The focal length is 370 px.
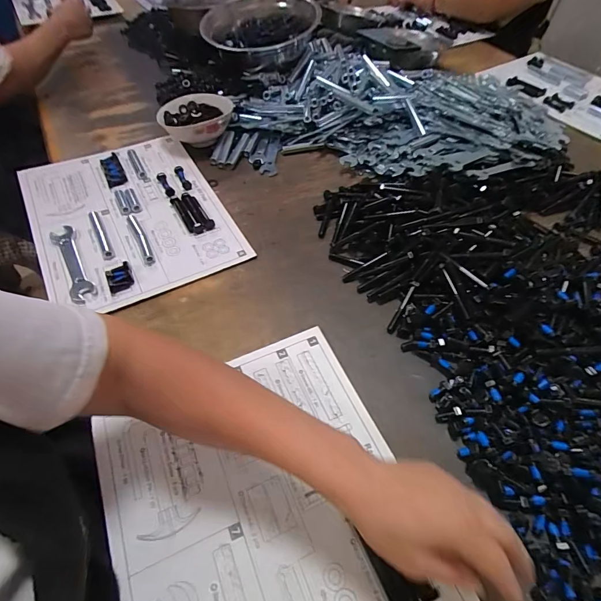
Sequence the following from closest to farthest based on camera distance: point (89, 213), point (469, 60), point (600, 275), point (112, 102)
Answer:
point (600, 275) → point (89, 213) → point (112, 102) → point (469, 60)

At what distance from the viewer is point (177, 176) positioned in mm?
677

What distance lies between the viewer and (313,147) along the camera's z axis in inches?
29.75

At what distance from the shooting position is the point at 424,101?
787 millimetres

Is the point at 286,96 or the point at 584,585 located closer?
the point at 584,585

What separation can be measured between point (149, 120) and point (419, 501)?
2.842 feet

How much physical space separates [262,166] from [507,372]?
544mm

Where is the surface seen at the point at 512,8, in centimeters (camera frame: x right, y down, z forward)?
(69.6, -95.7, 121.9)

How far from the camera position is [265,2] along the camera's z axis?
0.84 meters

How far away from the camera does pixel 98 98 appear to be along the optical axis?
0.87m

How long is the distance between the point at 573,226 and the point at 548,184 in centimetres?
8.7

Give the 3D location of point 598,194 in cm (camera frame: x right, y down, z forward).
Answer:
(52.3, -18.7, 65.2)

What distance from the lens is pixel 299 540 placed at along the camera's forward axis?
0.35 metres

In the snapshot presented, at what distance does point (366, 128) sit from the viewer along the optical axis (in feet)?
2.46

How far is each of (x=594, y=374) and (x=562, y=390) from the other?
0.04 m

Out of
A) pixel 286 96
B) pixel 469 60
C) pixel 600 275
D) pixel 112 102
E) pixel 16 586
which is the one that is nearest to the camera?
pixel 16 586

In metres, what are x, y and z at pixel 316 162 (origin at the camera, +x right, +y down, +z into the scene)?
(0.032, -0.270, 0.730)

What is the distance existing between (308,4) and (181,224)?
25.17 inches

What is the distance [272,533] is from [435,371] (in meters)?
0.26

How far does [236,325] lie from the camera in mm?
496

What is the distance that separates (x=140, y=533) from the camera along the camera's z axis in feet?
1.14

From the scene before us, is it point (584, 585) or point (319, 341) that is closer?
point (584, 585)

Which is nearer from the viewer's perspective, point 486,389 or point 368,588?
point 368,588
